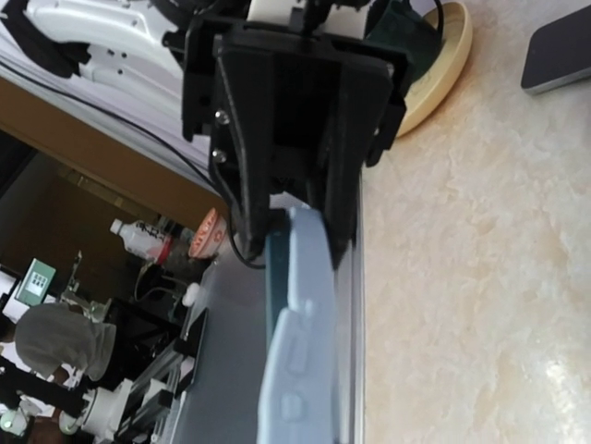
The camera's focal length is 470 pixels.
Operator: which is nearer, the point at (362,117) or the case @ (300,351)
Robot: the case @ (300,351)
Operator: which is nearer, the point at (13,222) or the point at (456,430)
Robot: the point at (456,430)
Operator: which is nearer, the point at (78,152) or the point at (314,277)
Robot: the point at (314,277)
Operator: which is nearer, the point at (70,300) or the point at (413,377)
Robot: the point at (413,377)
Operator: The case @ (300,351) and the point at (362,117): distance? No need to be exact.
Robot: approximately 11 cm
